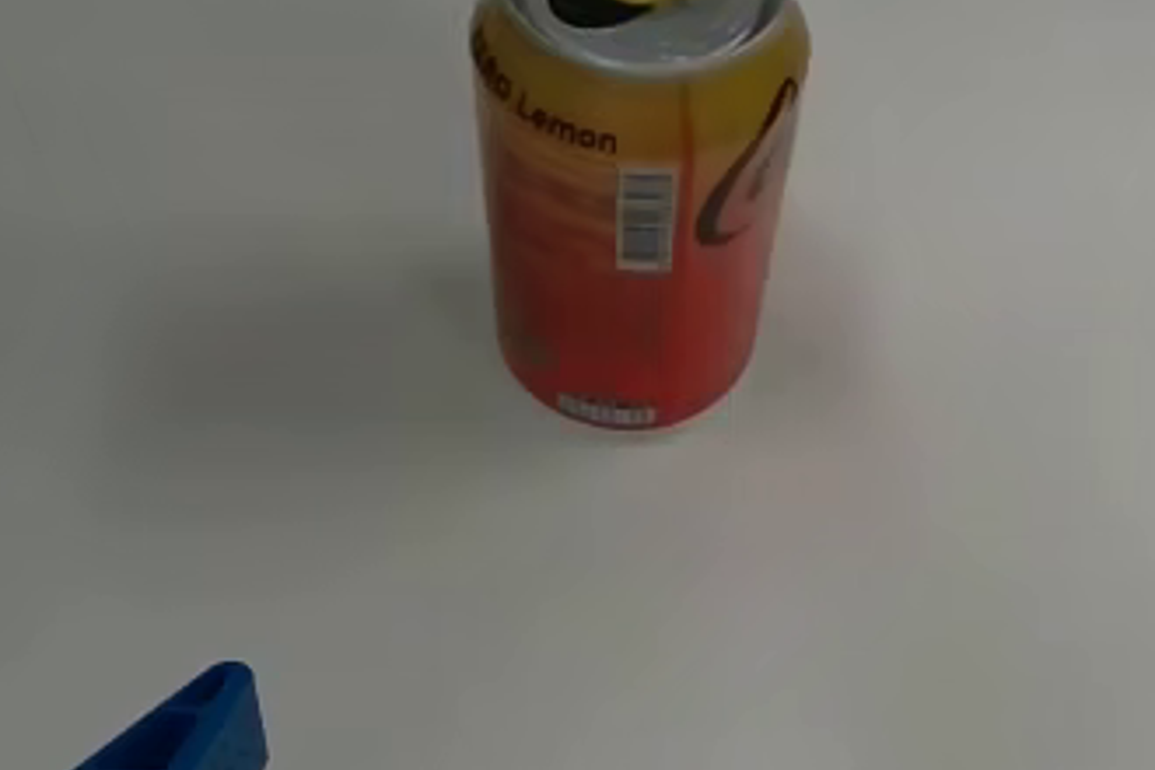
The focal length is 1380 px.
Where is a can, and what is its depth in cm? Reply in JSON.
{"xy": [635, 89], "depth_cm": 24.2}
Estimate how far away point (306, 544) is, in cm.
30.4
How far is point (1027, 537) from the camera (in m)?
0.332
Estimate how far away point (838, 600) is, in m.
0.316
